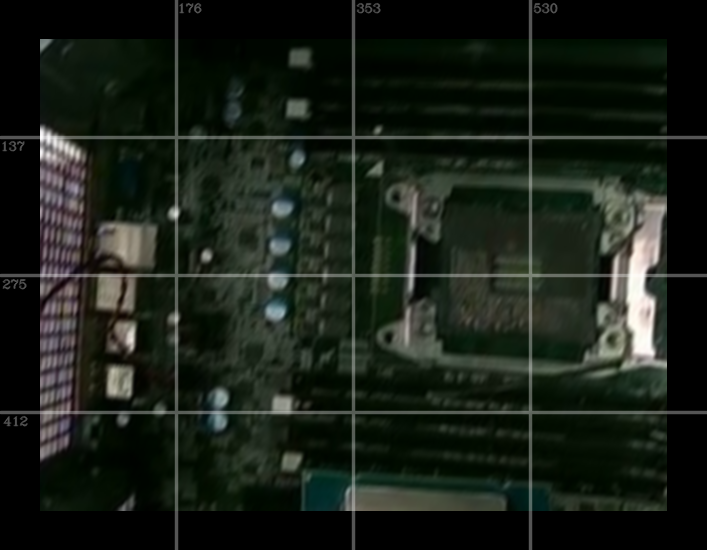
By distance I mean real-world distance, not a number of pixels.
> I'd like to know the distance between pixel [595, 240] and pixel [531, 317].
Roughly 35 mm.
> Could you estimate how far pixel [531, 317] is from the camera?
Roughly 316 mm.
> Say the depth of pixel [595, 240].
Roughly 317 mm.
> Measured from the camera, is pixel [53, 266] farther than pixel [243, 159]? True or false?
False.
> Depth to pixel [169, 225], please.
Roughly 318 mm.
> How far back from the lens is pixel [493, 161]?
Roughly 319 mm.
